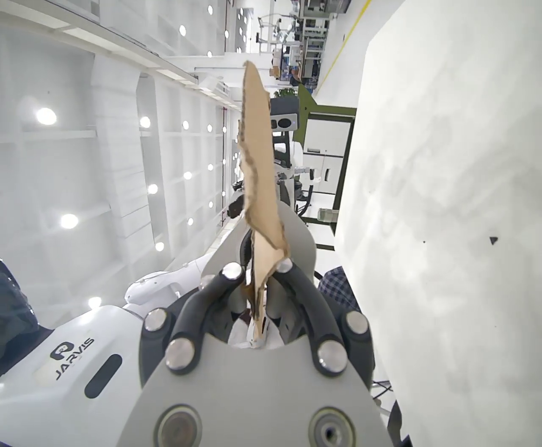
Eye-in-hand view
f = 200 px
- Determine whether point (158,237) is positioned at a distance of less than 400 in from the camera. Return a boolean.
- True
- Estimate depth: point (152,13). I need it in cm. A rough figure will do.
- 347 cm
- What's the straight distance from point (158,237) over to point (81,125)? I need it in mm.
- 2781 mm
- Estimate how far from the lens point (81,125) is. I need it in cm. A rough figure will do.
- 330 cm
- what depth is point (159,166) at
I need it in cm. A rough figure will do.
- 453 cm
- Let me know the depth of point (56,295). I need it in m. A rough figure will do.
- 3.15 m
